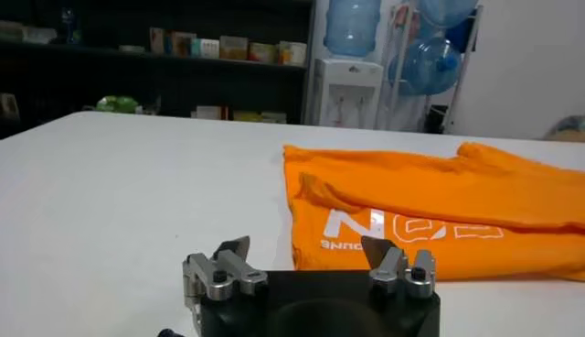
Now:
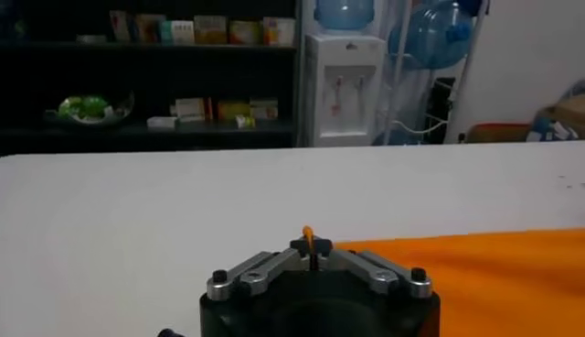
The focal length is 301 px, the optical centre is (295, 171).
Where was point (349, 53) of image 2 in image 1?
[351, 75]
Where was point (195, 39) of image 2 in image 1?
[219, 55]
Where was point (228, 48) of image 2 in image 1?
[248, 64]
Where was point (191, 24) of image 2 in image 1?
[217, 42]
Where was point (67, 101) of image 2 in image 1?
[104, 99]
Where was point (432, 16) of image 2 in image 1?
[425, 48]
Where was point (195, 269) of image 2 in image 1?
[221, 168]
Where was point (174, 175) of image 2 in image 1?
[205, 130]
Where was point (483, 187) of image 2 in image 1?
[430, 154]
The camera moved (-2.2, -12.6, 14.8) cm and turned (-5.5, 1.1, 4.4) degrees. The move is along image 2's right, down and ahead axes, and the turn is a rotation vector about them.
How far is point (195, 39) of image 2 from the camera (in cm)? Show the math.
In image 1: (219, 55)
Lens distortion: small
With the camera's turn undone = (219, 55) rotated by (5.5, -1.1, -4.4) degrees = (199, 27)
Shift in y = 27 - 39 = -12 px
Pixels from centre = 27 - 171 = -144 px
Depth = (focal length * move down - pixels from centre * move ahead) / shift = (301 * (-12.6) - (-144) * 14.8) / (-12) = (-3792.6 - (-2131.2)) / (-12) = -1661.4 / (-12) = 138.5 cm
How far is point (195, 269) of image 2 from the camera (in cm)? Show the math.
In image 1: (221, 168)
Lens distortion: small
With the camera's turn undone = (221, 168) rotated by (5.5, -1.1, -4.4) degrees = (213, 145)
Shift in y = 145 - 269 = -124 px
Pixels from centre = 145 - 171 = -26 px
Depth = (focal length * move down - pixels from centre * move ahead) / shift = (301 * (-12.6) - (-26) * 14.8) / (-124) = (-3792.6 - (-384.8)) / (-124) = -3407.8 / (-124) = 27.5 cm
